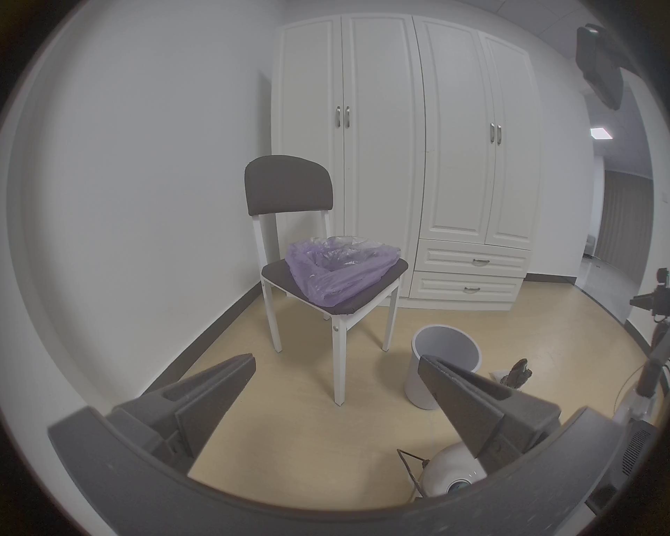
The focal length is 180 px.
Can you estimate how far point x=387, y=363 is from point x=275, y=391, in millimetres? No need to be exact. 471 mm
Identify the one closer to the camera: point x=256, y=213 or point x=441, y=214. point x=256, y=213
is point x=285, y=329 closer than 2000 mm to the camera yes
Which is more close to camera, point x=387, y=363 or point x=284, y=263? point x=284, y=263
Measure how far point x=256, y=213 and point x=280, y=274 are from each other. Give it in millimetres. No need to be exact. 213 mm
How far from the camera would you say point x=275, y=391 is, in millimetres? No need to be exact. 585 mm
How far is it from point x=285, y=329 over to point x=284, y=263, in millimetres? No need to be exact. 484 mm
